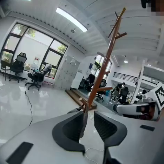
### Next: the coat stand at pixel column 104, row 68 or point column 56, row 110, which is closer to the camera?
the coat stand at pixel column 104, row 68

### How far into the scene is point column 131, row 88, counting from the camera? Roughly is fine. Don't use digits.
four hundred ninety-one centimetres

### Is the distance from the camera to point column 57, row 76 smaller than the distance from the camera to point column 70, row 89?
yes

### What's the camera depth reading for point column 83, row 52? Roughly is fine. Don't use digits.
three hundred fifty centimetres

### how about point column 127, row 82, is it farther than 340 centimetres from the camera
yes

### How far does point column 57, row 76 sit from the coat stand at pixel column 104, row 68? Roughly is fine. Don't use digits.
two hundred eighty centimetres

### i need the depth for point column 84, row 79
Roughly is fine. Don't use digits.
three hundred ninety centimetres

